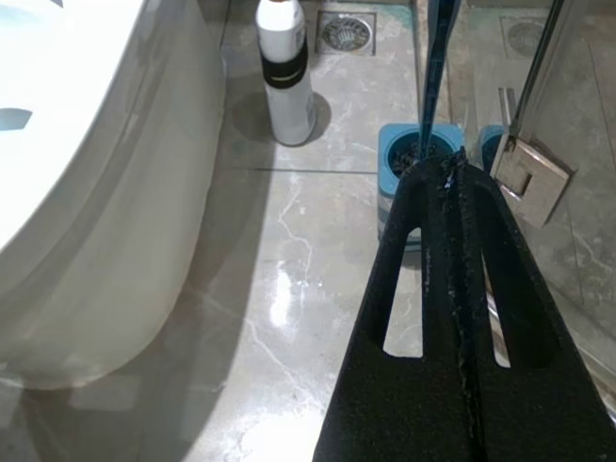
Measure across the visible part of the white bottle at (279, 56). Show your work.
Physical span ≈ 5.5 cm
Edge pixels: (262, 59), (307, 53)
Span in pixels = √((307 - 262)² + (59 - 53)²) = 45 px
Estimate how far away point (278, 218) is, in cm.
79.2
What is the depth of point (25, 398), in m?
0.671
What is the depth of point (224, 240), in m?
0.770
